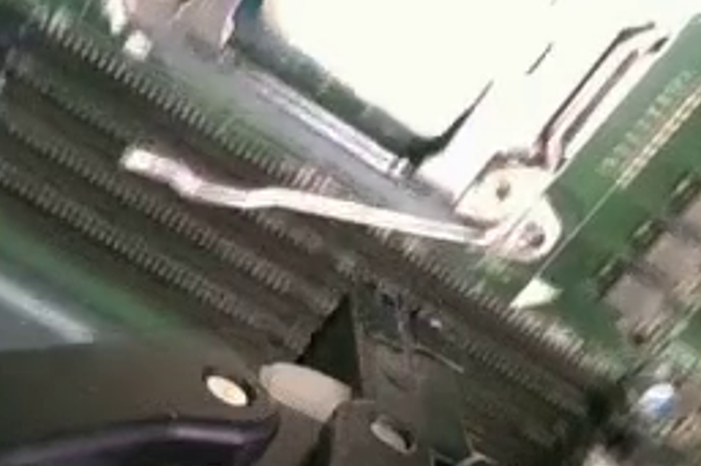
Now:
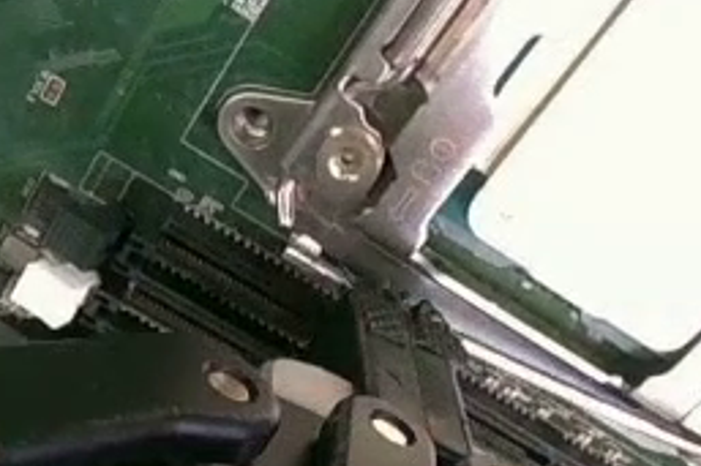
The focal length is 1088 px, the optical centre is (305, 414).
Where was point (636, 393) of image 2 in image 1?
[417, 176]
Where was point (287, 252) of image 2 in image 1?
[123, 56]
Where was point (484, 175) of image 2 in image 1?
out of view
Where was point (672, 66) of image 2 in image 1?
out of view
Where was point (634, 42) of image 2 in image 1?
out of view
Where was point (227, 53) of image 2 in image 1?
out of view
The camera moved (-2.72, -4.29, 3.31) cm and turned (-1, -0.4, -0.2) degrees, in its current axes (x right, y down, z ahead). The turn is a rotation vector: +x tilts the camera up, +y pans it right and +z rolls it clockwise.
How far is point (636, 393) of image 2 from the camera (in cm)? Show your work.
In image 1: (417, 176)
Lens distortion: small
Without the rotation = (417, 176) rotated by (1, 0.4, 0.2) degrees = (426, 156)
Disparity in y = 156 - 393 = -237 px
Pixels from centre = 156 - 414 = -258 px
Depth = (focal length * move down - pixels from centre * move ahead) / disparity = (1088 * (-4.29) - (-258) * 3.31) / (-237) = (-4667.52 - (-853.98)) / (-237) = -3813.54 / (-237) = 16.1 cm
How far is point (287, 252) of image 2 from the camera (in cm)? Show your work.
In image 1: (123, 56)
Lens distortion: small
Without the rotation = (123, 56) rotated by (1, 0.4, 0.2) degrees = (131, 35)
Disparity in y = 35 - 252 = -217 px
Pixels from centre = 35 - 414 = -379 px
Depth = (focal length * move down - pixels from centre * move ahead) / disparity = (1088 * (-4.29) - (-379) * 3.31) / (-217) = (-4667.52 - (-1254.49)) / (-217) = -3413.03 / (-217) = 15.7 cm
